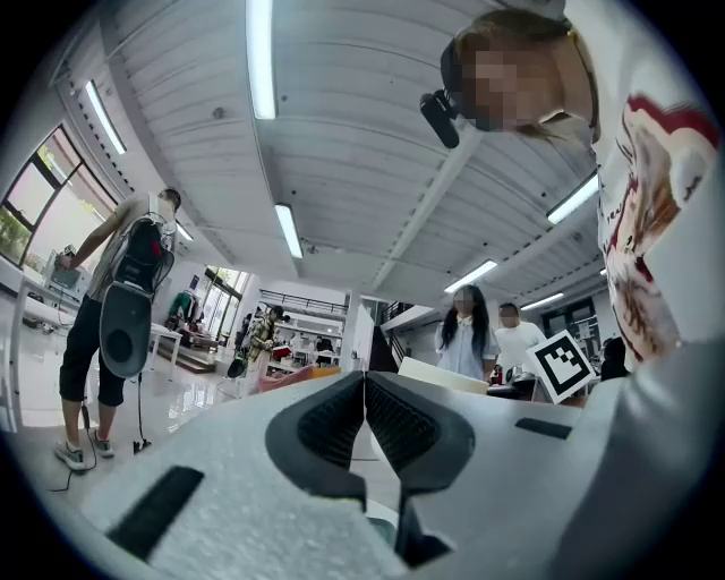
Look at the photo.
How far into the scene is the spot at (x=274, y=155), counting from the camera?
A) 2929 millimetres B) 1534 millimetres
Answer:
B)
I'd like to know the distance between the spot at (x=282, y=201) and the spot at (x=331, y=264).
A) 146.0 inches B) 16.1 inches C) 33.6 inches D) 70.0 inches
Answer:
D)
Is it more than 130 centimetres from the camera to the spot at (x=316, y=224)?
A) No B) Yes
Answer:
B)
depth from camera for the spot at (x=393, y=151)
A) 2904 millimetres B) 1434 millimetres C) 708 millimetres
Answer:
B)
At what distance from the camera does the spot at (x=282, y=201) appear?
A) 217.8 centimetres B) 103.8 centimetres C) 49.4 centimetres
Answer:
A)
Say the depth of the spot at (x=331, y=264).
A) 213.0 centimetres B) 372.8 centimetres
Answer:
B)
